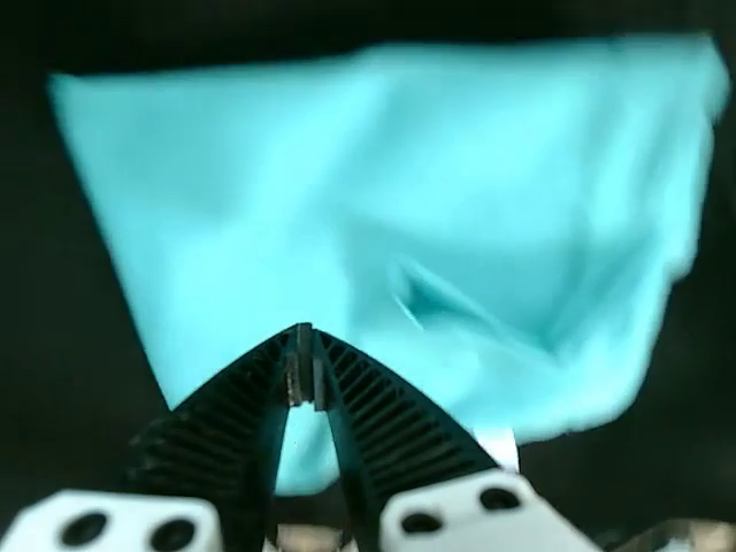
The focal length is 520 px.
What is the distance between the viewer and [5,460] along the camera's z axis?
0.688 feet

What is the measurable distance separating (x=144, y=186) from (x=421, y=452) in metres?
0.127

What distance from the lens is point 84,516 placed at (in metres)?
0.070

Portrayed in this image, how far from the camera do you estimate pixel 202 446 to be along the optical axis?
0.085 metres

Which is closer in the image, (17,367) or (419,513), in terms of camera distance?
(419,513)

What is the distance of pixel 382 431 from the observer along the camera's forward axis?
0.091 meters

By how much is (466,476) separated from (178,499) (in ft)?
0.141

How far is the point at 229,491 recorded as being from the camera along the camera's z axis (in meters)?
0.079

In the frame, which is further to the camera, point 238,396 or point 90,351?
point 90,351

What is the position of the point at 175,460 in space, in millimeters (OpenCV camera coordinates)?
(-31, 29, 83)

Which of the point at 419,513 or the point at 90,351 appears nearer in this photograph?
the point at 419,513

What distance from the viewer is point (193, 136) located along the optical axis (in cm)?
16.1

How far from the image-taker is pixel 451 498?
0.246 ft

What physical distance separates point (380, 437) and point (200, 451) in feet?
0.098

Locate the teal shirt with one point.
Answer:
(380, 196)

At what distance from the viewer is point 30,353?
7.55 inches

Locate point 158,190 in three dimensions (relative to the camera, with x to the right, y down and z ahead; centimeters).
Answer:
(-6.7, -2.7, 16.7)

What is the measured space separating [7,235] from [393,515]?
16.4cm
